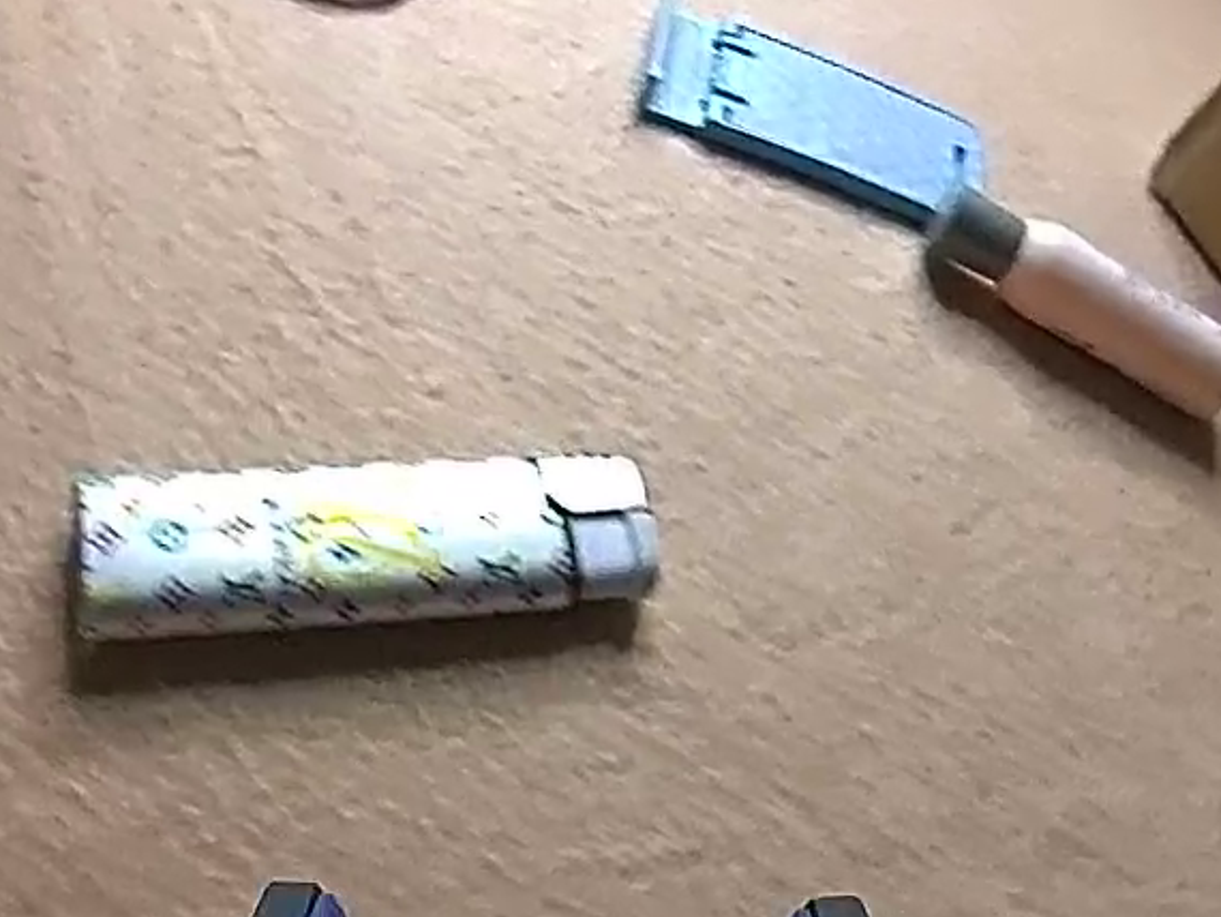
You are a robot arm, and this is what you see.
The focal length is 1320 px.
If the photo were a map with north at the top, would the lip balm at [1044, 268] be north of the white lighter at [210, 549]? Answer in JSON.
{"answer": "yes"}
If a robot misplaced the white lighter at [210, 549] onto the lip balm at [1044, 268]'s location, which direction in the image fixes it, right or left? Answer in JSON.
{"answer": "left"}
If the image is covered over from the bottom upward, is the lip balm at [1044, 268] hidden before the white lighter at [210, 549]? Answer in JSON.
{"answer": "no"}
If the gripper drifted off the lip balm at [1044, 268] and ended up over the white lighter at [210, 549], which way did it drift, right or left? Answer in JSON.
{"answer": "left"}
